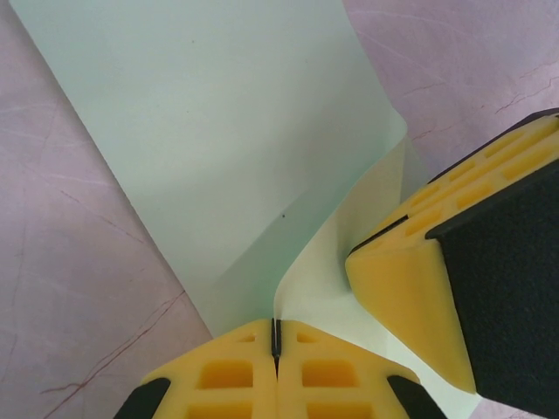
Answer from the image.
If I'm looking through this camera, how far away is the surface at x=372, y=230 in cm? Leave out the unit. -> 11.0
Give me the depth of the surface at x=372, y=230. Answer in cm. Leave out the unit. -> 11.3
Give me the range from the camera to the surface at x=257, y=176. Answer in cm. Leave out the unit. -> 10.0
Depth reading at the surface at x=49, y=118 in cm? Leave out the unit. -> 8.0
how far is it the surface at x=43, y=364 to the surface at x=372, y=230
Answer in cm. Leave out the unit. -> 9.4
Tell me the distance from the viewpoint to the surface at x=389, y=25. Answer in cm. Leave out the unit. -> 12.8
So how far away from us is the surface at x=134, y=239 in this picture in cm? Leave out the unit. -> 8.5
